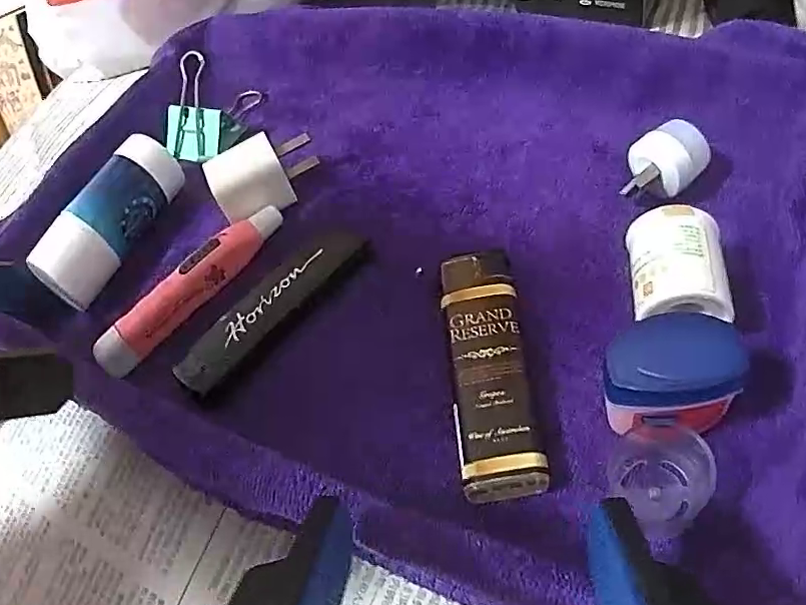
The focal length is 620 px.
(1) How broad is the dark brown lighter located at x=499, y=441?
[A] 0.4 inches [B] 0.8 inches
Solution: [B]
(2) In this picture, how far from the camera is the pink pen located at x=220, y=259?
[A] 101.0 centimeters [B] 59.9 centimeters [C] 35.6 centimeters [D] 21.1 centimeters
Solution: [D]
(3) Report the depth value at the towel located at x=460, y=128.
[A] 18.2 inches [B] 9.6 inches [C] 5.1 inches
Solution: [B]
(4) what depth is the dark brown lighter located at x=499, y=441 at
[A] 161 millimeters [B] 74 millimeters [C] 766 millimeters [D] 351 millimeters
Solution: [A]
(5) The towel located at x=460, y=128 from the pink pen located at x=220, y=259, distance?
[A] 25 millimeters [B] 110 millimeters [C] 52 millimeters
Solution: [B]
